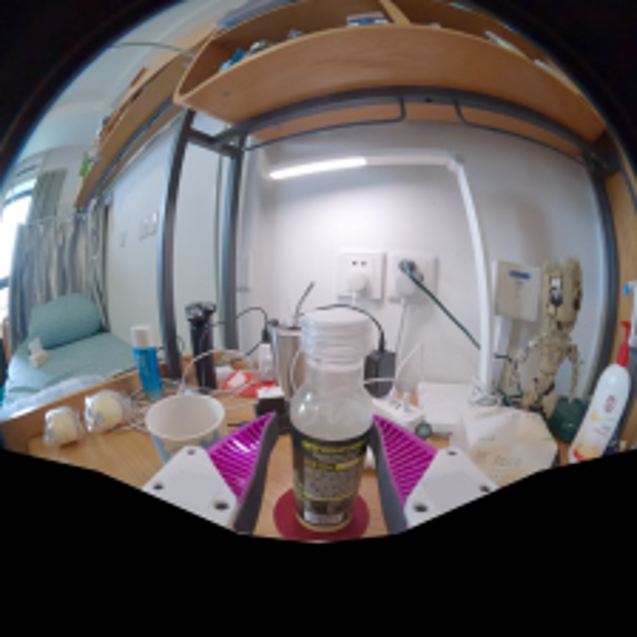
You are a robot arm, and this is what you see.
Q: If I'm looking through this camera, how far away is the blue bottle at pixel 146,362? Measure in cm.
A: 31.0
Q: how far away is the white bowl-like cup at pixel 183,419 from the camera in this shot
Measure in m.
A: 0.225
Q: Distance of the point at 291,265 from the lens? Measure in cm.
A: 50.7
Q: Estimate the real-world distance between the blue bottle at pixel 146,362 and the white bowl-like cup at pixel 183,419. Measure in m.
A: 0.152
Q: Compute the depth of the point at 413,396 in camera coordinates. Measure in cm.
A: 38.5
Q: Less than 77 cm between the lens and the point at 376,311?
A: yep
